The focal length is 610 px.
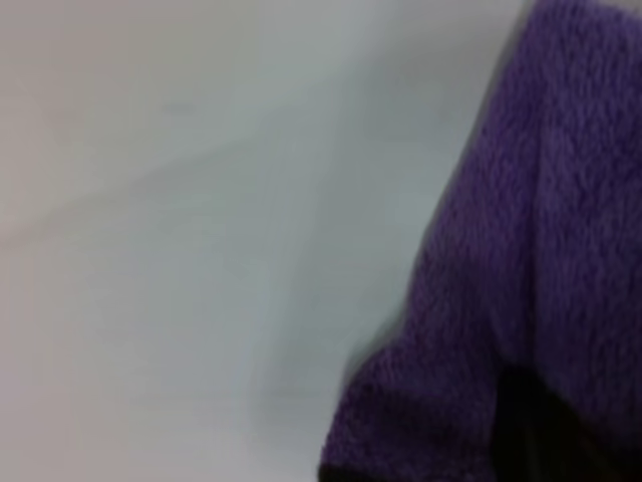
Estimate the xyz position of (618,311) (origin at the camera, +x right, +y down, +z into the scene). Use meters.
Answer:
(0.056, 0.012, 0.113)

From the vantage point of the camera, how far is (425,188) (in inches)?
5.09

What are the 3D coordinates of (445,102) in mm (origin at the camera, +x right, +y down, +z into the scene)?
(27, -29, 125)

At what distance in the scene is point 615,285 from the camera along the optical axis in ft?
0.371

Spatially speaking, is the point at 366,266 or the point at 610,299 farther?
the point at 366,266

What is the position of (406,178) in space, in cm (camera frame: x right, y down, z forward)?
(1.9, -1.4, 13.0)

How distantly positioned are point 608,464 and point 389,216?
63 millimetres

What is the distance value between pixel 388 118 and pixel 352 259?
0.031m

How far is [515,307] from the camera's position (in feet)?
0.399

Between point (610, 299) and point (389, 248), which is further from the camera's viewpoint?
point (389, 248)

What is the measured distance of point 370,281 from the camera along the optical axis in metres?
0.136

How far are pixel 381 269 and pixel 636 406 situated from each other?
0.055 m

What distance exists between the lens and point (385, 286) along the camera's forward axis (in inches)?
5.34

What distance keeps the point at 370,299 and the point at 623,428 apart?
54 mm

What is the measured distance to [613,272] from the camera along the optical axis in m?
0.113

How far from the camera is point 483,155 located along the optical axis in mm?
122

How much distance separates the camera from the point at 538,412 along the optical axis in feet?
0.346

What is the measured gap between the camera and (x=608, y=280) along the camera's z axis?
0.113 metres
